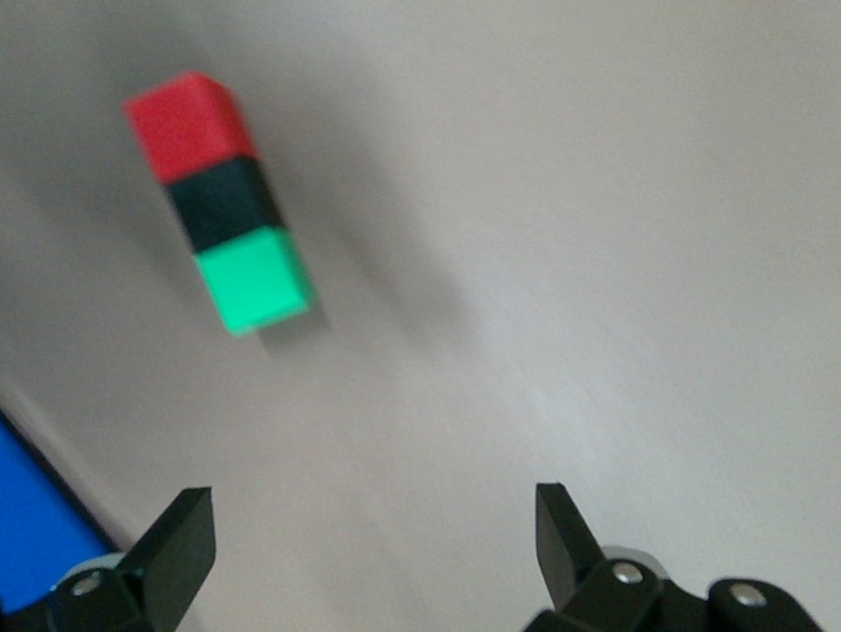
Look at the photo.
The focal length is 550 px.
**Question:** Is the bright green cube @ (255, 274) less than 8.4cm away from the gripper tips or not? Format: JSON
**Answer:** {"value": false}

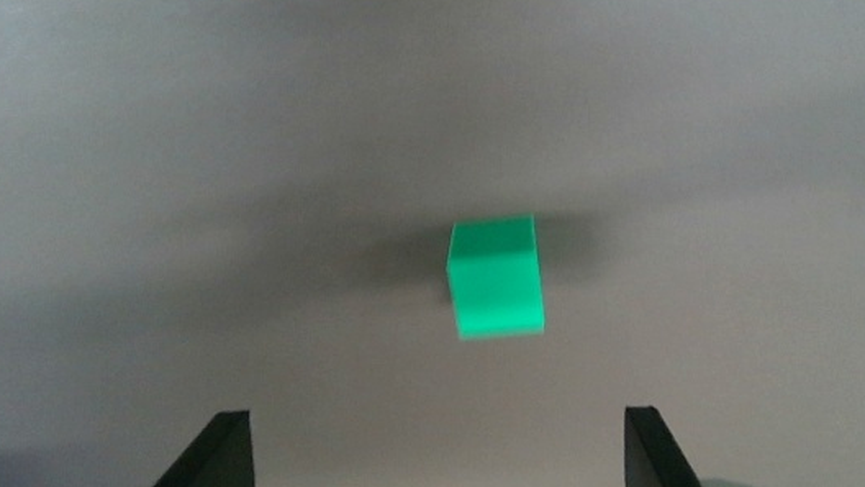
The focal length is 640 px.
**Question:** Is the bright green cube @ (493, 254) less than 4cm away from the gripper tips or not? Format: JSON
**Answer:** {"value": false}

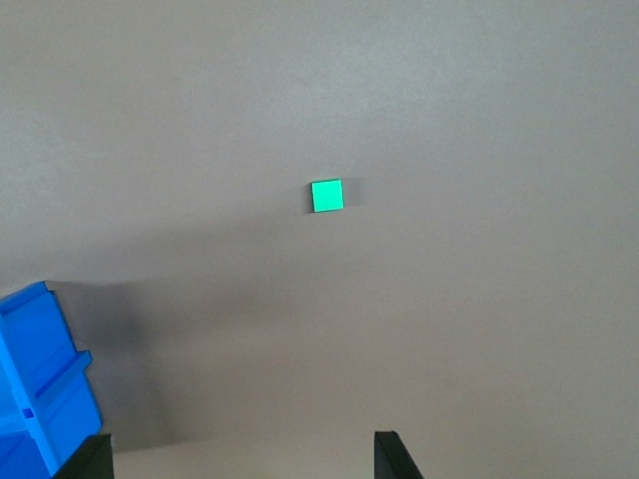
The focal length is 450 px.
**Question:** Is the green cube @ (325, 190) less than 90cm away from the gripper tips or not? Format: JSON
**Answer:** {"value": true}

